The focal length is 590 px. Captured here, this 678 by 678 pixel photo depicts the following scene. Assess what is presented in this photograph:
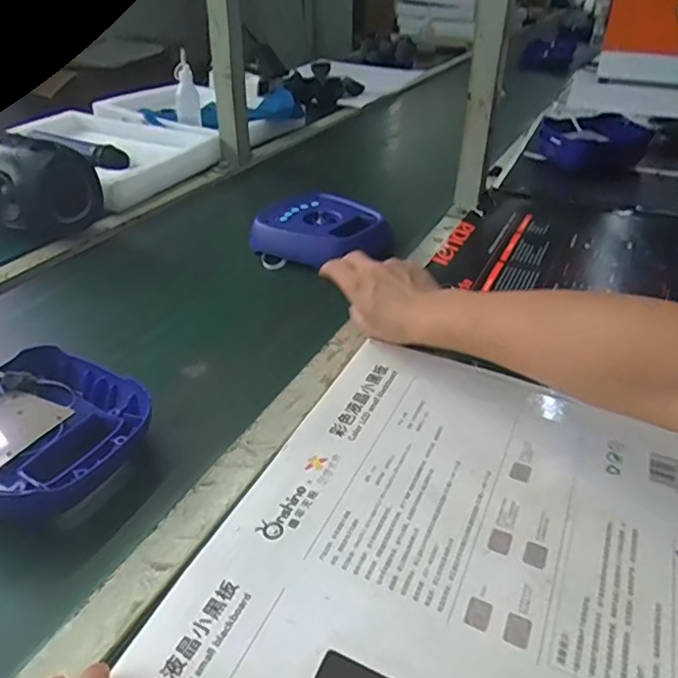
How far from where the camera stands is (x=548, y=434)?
19.96 inches

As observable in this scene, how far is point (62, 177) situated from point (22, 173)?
4.9 centimetres

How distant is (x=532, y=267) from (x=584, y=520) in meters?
0.400

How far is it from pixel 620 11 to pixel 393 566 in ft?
7.132

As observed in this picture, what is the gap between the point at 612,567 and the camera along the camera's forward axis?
15.89 inches

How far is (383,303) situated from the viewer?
57.0 cm

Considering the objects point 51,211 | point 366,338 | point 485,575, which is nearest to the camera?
point 485,575

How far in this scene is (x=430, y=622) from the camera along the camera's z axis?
371 mm

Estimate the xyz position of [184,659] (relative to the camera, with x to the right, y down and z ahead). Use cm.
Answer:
(-9.1, 18.9, 34.8)

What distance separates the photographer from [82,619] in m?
0.368

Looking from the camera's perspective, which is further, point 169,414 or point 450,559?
point 169,414

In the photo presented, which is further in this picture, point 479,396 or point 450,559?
point 479,396

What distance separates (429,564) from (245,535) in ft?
0.426

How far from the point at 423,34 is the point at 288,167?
1.679 metres

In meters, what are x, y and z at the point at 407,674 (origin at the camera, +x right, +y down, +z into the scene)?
(0.039, 0.195, 0.343)

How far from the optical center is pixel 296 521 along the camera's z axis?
430 mm

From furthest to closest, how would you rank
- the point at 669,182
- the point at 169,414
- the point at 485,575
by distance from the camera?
the point at 669,182 > the point at 169,414 > the point at 485,575

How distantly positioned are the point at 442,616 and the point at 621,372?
20.1cm

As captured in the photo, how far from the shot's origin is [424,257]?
808mm

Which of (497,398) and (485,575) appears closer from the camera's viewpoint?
(485,575)

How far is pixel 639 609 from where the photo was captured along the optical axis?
0.378 m

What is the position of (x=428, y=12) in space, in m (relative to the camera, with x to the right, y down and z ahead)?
(0.380, -1.384, 2.507)

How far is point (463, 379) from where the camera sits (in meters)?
0.568
